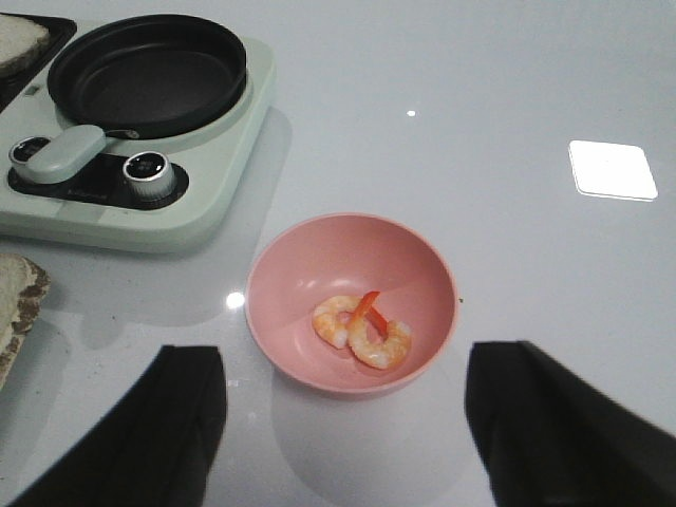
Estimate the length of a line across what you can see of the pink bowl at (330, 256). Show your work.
Real size ~ 13.1 cm
Edges: (246, 304), (456, 304)
Apparent size = 456 - 246 = 210 px
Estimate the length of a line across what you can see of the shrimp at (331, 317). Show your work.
Real size ~ 2.3 cm
Edges: (314, 312), (345, 321)
Apparent size = sqrt((345 - 314)**2 + (321 - 312)**2) = 32 px
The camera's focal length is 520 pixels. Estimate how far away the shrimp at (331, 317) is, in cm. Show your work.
Depth = focal length * real size / apparent size = 520 * 2.3 / 32 = 37.4 cm
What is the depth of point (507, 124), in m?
0.523
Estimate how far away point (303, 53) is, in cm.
60.2
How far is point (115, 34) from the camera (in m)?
0.488
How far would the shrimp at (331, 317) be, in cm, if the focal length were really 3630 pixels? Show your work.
Depth = focal length * real size / apparent size = 3630 * 2.3 / 32 = 260.9 cm
